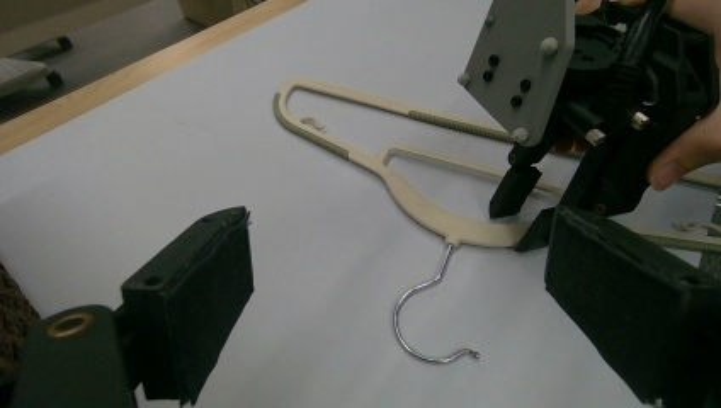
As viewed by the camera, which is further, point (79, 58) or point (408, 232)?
point (79, 58)

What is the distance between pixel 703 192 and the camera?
10.53 inches

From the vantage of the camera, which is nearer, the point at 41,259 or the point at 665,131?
the point at 665,131

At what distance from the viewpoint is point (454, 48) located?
1.365 ft

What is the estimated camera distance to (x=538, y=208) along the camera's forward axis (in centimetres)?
26.5

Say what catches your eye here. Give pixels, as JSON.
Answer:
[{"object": "hanger", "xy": [417, 204]}]

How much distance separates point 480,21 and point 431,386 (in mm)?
430

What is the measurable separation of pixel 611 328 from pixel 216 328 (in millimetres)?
82

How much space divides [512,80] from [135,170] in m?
0.296

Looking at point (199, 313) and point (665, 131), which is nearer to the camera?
point (199, 313)

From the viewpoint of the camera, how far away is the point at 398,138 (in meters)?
0.320

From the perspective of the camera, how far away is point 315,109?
352 mm

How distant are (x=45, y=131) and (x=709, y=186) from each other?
593mm

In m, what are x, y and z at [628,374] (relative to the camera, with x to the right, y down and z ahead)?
(0.052, 0.033, 0.071)

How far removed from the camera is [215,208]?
0.279 meters

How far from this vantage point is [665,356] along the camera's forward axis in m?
0.063

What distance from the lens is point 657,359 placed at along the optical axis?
0.210 ft

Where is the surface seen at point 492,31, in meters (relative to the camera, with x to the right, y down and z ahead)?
(0.064, -0.083, 0.178)
